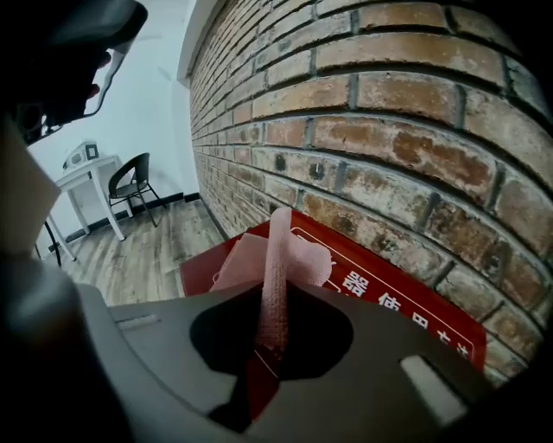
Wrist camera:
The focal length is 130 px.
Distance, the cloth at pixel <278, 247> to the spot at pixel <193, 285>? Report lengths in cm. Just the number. 9.8
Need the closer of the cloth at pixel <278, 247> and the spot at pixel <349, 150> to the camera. cloth at pixel <278, 247>
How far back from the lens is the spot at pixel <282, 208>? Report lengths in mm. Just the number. 127
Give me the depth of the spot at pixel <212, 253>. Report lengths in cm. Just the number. 14.7
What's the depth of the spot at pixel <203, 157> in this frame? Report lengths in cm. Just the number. 83.2
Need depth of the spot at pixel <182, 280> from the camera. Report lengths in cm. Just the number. 11.5
